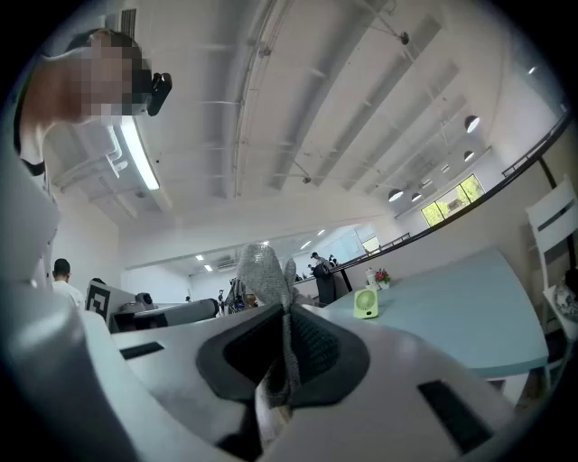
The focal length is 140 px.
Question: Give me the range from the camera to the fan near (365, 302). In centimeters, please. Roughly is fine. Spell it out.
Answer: Sixty-one centimetres.

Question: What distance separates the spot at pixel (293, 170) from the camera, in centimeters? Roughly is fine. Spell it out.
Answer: Three hundred twenty-three centimetres.

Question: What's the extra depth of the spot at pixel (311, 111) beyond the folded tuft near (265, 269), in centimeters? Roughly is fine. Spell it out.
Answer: One hundred eighty-nine centimetres.

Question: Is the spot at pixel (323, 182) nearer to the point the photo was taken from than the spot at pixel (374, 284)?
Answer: No.

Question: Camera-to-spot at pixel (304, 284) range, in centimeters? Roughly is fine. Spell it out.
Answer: Two hundred seventeen centimetres.

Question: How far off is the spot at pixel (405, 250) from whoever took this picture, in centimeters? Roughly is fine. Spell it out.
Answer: Eighty centimetres.

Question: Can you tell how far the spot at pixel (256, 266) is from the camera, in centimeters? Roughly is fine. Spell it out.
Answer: Twelve centimetres.

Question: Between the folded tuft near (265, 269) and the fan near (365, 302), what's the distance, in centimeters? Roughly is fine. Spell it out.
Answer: Seventy-two centimetres.

